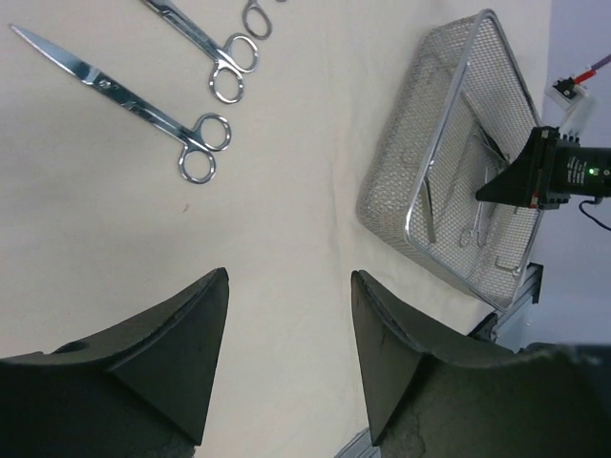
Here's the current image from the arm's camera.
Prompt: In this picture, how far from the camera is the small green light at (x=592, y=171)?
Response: ~410 millimeters

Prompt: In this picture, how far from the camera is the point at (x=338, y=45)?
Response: ~332 millimeters

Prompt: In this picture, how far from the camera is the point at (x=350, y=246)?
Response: ~393 millimeters

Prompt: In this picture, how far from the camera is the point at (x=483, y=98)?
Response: ~491 millimeters

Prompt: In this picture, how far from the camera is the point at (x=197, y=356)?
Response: ~106 millimeters

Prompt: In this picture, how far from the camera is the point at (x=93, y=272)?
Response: ~235 millimeters

